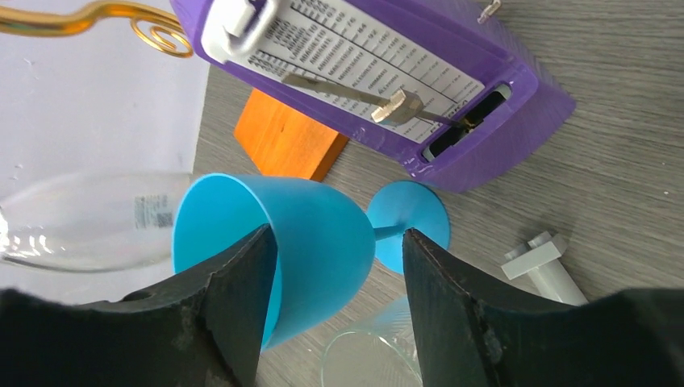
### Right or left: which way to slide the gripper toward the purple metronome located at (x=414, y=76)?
That's right.

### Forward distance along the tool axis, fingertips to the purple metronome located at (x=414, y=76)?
I'd say 0.041m.

